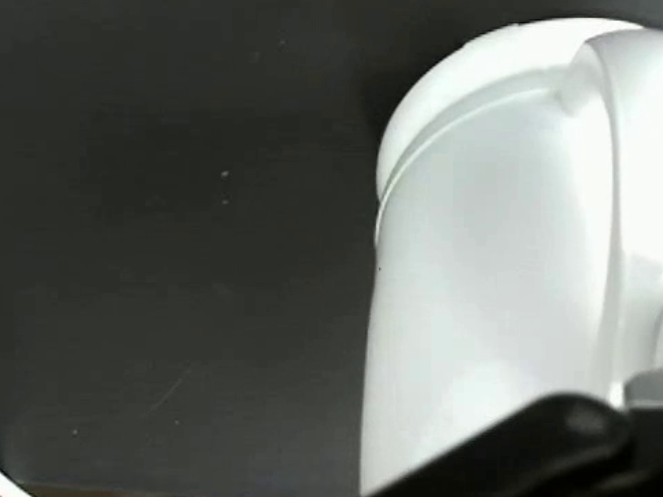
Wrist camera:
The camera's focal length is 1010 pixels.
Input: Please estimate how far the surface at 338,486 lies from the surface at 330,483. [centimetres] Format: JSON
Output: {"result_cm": 0.5}
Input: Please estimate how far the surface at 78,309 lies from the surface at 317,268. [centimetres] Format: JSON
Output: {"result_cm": 9.7}
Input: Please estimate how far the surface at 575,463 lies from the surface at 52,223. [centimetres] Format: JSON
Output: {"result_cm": 31.3}
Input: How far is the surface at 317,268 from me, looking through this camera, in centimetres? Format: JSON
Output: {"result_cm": 39.8}
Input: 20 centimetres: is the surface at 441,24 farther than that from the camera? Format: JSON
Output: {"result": true}
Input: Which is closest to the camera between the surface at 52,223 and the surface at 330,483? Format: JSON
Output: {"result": "surface at 52,223"}
